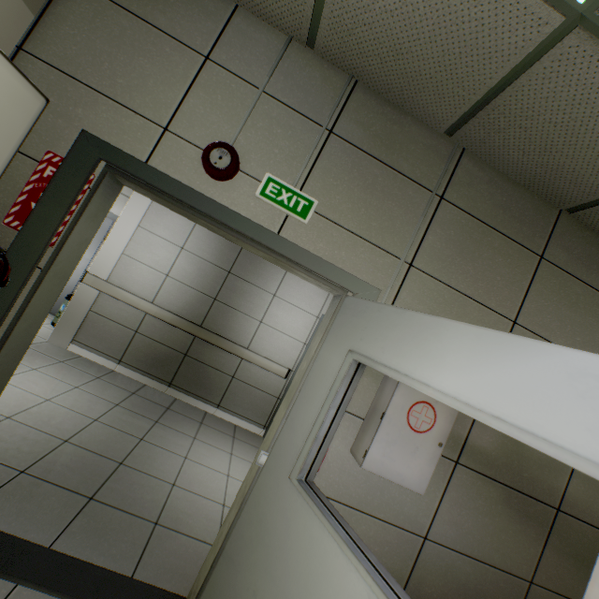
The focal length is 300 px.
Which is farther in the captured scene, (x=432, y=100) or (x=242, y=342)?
(x=242, y=342)

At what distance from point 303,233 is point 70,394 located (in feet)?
10.9

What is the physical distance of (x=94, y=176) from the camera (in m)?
1.60

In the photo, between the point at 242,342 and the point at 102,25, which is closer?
the point at 102,25

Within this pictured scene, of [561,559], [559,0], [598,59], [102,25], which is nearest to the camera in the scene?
[559,0]

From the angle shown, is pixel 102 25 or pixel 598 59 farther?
pixel 102 25

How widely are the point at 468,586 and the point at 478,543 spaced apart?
0.26 metres

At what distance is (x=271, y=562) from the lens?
1.30m

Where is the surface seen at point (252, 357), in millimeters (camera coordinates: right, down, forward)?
(-756, 935, 4789)

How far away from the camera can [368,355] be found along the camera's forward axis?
1404 millimetres

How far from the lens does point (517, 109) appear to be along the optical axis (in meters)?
1.57

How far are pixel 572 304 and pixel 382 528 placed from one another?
1926mm

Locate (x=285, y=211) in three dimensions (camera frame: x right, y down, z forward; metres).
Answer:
(-0.08, -0.51, 1.74)

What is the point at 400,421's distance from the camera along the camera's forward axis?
5.32ft

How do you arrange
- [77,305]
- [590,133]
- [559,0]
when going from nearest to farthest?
[559,0] < [590,133] < [77,305]

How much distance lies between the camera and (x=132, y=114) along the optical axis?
1.65 m

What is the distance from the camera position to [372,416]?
1.72 m

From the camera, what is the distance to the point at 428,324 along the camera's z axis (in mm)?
1244

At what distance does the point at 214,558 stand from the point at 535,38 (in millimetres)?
2938

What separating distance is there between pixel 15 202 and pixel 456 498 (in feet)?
9.89

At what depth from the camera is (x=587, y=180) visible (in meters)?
1.76

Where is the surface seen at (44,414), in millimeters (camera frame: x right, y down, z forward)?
(-2390, 1074, 2807)

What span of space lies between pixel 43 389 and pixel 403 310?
377 cm
